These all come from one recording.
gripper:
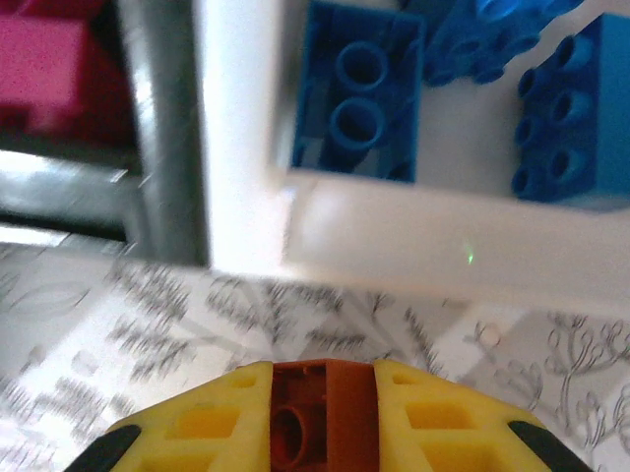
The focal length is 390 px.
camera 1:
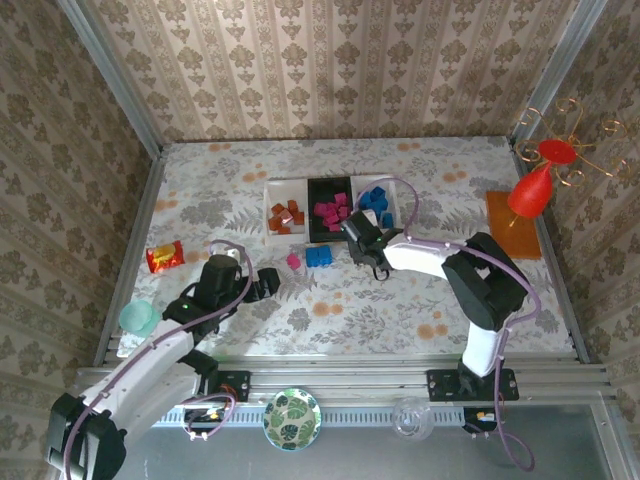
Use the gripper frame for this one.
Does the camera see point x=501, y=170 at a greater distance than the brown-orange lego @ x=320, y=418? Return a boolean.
True
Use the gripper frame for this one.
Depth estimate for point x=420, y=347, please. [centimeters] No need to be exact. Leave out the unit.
12
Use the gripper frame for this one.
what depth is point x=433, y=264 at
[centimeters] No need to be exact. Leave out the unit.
8
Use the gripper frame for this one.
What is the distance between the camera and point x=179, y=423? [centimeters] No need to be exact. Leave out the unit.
7
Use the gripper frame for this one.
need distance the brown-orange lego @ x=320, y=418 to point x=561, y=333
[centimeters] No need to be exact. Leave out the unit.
9
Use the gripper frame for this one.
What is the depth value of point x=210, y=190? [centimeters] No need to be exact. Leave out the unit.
7
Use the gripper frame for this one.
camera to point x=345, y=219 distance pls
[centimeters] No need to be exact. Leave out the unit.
7
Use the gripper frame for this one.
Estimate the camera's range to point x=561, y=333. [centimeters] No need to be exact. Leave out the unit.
12
